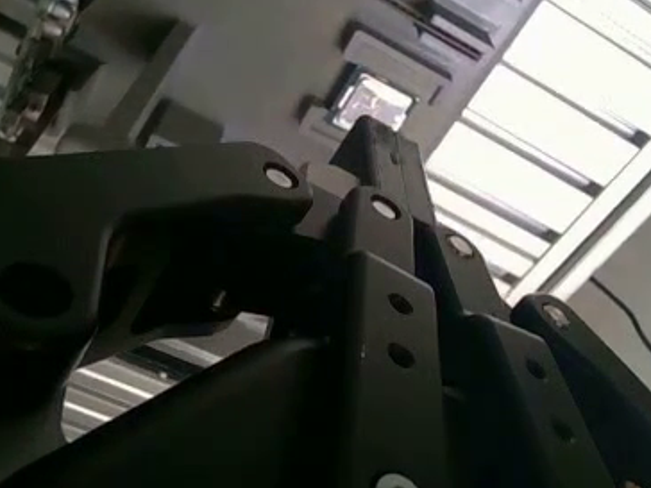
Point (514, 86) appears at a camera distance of 36.9 cm.
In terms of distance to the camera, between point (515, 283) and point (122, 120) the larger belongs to point (515, 283).
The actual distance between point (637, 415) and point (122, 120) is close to 21.4 cm.
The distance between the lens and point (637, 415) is 9.7 cm.
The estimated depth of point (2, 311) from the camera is 6.7 cm.
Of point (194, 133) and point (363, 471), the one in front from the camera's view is point (363, 471).
